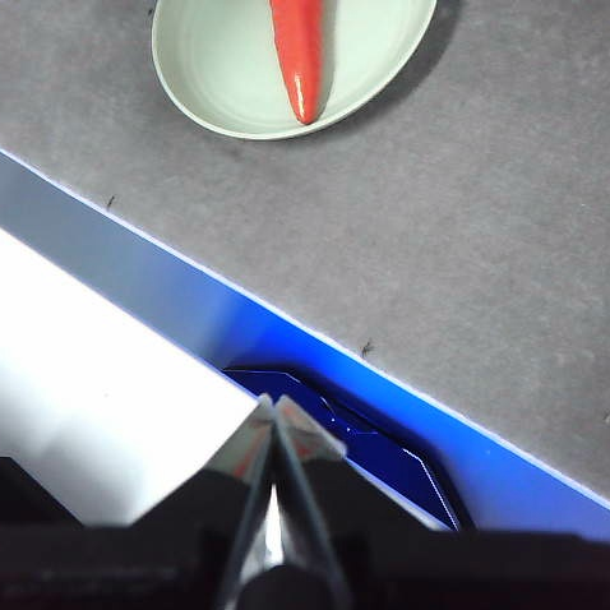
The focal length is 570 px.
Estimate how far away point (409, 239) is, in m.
0.343
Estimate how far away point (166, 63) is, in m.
0.416
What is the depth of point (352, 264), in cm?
35.0
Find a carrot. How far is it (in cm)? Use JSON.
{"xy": [297, 26], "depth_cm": 36.2}
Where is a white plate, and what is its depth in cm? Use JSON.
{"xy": [212, 45], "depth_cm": 41.9}
